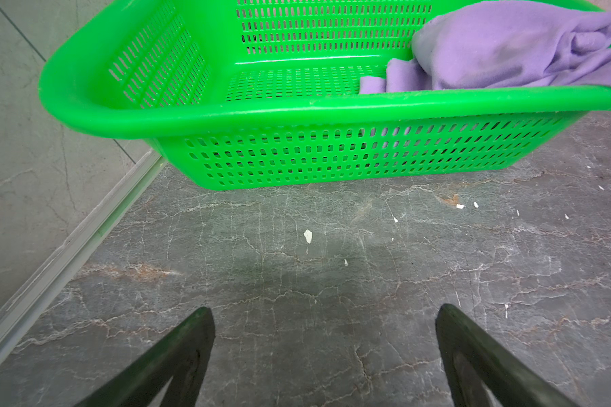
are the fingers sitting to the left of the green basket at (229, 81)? No
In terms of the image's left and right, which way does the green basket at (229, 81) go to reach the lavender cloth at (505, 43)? Right
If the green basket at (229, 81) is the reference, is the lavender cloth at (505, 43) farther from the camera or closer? Closer
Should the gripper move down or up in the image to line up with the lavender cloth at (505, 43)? Up
